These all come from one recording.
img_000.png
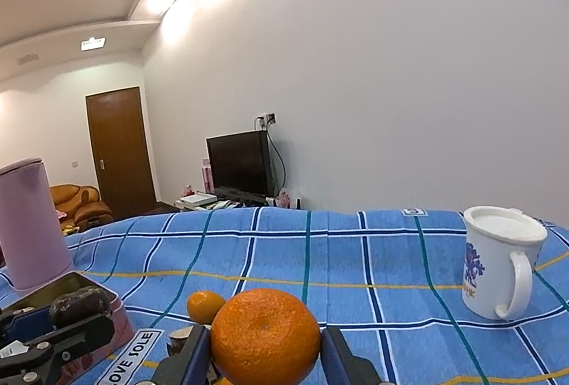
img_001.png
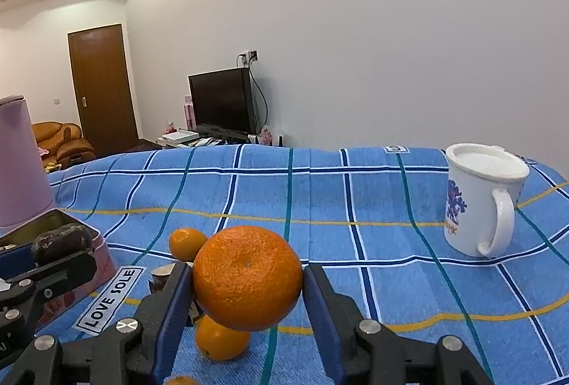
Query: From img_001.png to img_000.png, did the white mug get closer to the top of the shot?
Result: no
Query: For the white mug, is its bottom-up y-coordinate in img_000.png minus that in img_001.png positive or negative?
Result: negative
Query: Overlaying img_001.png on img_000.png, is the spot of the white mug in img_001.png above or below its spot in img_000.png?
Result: above
